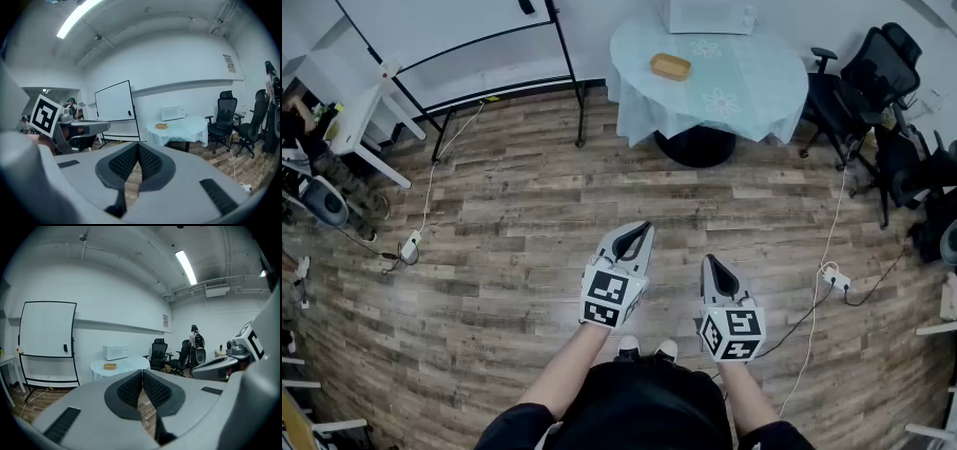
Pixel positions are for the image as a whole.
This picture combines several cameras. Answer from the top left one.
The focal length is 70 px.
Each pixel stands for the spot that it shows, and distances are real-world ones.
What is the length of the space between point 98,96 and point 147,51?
5.981 feet

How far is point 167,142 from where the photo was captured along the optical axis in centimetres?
66.6

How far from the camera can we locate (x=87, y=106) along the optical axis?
7.163 feet

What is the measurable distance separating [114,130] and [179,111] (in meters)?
1.927

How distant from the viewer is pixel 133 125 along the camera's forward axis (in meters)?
1.824

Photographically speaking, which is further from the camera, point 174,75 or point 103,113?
point 103,113

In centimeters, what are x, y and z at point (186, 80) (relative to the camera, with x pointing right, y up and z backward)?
(99.2, 65.1, -117.0)

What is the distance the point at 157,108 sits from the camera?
158.2cm

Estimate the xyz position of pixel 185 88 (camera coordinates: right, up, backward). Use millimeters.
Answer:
(1065, 517, -1327)

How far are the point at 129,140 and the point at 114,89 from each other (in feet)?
5.003

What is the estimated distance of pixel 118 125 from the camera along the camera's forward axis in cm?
197.0

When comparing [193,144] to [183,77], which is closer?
[183,77]

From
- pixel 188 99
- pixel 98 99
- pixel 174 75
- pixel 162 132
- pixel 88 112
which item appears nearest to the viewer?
pixel 162 132

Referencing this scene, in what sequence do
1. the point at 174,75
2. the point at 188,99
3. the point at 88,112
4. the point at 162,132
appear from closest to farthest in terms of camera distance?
the point at 162,132, the point at 174,75, the point at 188,99, the point at 88,112

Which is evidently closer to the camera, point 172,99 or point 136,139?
point 172,99

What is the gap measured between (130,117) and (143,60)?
56.36 inches

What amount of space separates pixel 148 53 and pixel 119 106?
1.500 metres

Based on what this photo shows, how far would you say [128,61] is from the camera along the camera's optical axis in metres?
1.499

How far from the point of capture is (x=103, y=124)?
0.158 metres

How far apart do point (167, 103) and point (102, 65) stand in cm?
235.8

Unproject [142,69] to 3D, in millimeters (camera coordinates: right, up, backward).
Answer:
(72, 986, -1425)

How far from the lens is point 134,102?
1.738 m

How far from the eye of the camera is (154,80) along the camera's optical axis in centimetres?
137.9
